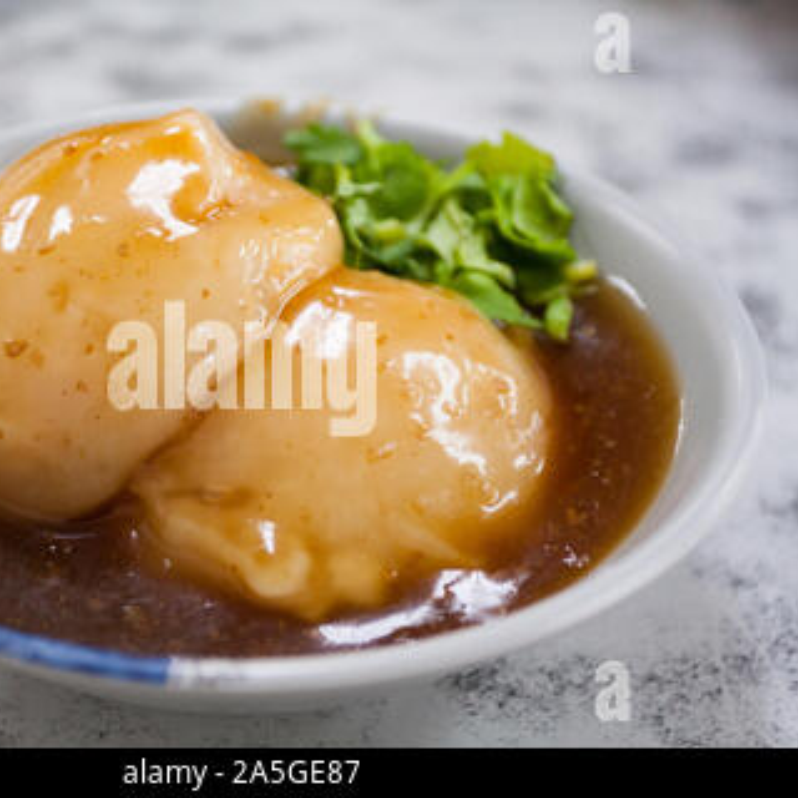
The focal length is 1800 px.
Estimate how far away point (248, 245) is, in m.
0.244
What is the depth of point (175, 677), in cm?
20.7
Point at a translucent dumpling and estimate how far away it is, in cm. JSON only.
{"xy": [68, 298], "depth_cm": 23.8}
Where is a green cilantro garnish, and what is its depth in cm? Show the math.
Pixel: (452, 220)
Edge pixels: (285, 143), (589, 280)
Apparent span = √((589 − 285)² + (280 − 143)²) = 333 px
Physical span ≈ 5.3 cm
Distance = focal length × physical span ÷ apparent span = 1800 × 5.3 ÷ 333 = 28.6 cm
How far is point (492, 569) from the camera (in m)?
0.243
